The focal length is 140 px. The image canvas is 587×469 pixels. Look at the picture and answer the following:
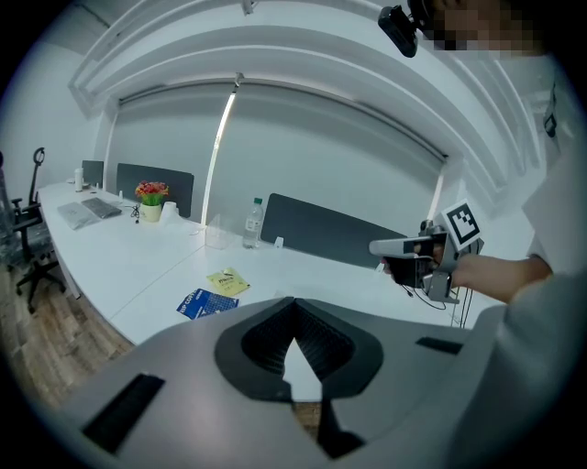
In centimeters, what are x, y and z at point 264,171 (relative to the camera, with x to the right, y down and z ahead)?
(-18.7, -39.7, 86.0)

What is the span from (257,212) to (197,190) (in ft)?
2.298

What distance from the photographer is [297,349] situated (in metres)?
0.236

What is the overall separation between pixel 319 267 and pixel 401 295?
0.428m

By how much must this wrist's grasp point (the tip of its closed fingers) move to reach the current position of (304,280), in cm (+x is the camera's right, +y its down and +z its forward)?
(3.5, 12.3, 37.2)

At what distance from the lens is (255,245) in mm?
601

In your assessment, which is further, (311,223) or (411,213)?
(411,213)

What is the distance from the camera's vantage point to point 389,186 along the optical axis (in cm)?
86.0

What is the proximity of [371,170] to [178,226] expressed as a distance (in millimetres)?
1192

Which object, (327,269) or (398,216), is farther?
(398,216)

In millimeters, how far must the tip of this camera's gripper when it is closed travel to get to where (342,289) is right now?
450

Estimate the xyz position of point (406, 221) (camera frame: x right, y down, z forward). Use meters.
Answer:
(0.907, -0.086, 0.926)

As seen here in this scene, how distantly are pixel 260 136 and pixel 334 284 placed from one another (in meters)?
0.958

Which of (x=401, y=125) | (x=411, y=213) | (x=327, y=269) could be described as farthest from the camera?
(x=411, y=213)

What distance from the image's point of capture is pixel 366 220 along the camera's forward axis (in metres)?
0.934

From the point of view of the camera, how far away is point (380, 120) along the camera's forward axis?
72.8 cm

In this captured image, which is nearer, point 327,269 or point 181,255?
point 181,255

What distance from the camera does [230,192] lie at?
89.9cm

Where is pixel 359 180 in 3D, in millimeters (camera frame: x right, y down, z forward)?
(447, -348, 859)

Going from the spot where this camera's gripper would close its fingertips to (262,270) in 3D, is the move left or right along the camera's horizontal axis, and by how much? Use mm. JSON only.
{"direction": "left", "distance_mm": 114}

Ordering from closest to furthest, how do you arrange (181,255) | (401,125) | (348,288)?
(181,255) → (348,288) → (401,125)

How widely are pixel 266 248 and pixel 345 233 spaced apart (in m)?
0.388

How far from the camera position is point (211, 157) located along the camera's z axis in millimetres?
829

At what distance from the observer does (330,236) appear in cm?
66.3

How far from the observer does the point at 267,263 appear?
1.715 feet

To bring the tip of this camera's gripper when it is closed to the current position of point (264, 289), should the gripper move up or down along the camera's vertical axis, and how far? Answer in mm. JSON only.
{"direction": "down", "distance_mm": 115}

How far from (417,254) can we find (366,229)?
1.657 ft
